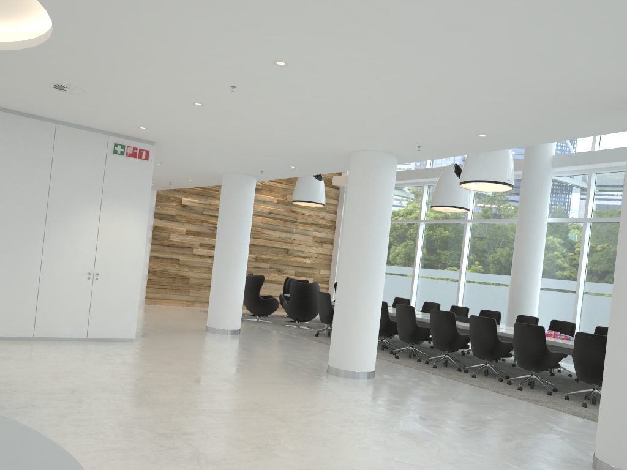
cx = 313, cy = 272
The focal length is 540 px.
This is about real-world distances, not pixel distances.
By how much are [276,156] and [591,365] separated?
5356 millimetres

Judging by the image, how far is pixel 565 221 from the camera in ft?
40.5

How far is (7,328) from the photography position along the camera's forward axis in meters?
7.39

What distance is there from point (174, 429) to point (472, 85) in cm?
377

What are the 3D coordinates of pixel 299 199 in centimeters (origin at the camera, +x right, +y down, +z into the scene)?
(-35, -185, 1368)

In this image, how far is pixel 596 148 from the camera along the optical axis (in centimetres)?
1196

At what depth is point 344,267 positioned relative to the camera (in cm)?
745

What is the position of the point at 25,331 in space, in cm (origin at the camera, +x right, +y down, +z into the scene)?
(-398, 81, 751)

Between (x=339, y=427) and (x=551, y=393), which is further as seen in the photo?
(x=551, y=393)

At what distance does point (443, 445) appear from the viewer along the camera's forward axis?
4.73m

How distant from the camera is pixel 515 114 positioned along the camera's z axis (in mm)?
5230

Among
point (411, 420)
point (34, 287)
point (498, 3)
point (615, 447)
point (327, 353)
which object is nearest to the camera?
point (498, 3)

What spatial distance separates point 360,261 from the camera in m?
7.33

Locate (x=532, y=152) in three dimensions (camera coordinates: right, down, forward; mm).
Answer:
(4962, -2720, 12309)

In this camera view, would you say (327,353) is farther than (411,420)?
Yes

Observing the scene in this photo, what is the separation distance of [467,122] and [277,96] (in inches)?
78.0

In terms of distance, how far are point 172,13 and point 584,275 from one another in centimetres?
1094

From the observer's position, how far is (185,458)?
379 cm

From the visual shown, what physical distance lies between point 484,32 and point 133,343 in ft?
21.8

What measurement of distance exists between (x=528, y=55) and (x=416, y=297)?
39.9ft

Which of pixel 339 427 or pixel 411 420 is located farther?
pixel 411 420

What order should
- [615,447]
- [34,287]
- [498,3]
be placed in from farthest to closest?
[34,287], [615,447], [498,3]

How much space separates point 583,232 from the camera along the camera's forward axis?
39.3 feet
